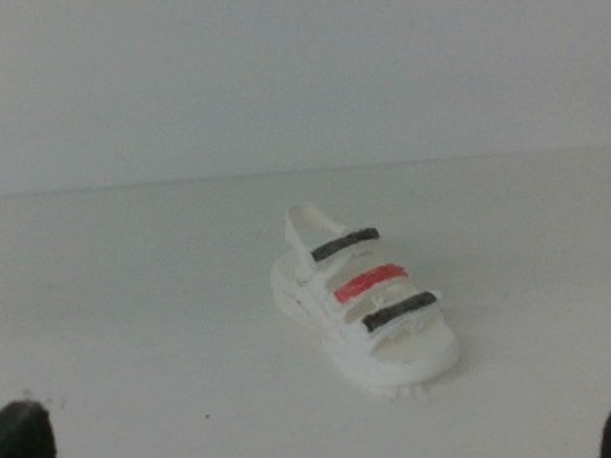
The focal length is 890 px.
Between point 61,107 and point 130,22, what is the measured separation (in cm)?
8.1

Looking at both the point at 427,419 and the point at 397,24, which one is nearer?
the point at 427,419

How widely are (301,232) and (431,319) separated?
0.09 metres

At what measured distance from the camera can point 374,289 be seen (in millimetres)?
425

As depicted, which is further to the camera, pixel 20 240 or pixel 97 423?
pixel 20 240

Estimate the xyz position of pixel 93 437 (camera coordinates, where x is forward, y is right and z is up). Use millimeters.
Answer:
(398, -95, -94)

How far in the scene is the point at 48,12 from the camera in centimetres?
58.8

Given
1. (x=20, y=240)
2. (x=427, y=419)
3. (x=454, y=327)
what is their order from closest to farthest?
(x=427, y=419), (x=454, y=327), (x=20, y=240)

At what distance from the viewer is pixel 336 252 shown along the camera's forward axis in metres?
0.44

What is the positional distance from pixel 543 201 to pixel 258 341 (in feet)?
0.74

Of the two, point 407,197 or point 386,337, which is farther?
point 407,197

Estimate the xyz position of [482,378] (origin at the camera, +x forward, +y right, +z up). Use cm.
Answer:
(41.8, 8.2, -7.0)

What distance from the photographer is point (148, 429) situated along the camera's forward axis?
0.40m

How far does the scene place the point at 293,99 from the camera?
2.033 feet

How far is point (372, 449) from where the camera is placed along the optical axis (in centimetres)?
38.1

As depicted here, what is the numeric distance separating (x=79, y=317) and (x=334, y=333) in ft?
0.49

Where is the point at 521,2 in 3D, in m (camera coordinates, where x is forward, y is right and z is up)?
(0.588, 0.141, 0.148)

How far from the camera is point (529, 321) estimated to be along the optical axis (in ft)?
1.50

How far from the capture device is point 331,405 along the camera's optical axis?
0.41 metres

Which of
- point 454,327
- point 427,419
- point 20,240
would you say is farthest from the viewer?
point 20,240

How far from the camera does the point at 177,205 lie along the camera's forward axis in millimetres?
601

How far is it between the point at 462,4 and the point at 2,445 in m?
0.54

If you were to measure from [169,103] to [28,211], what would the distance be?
122 mm
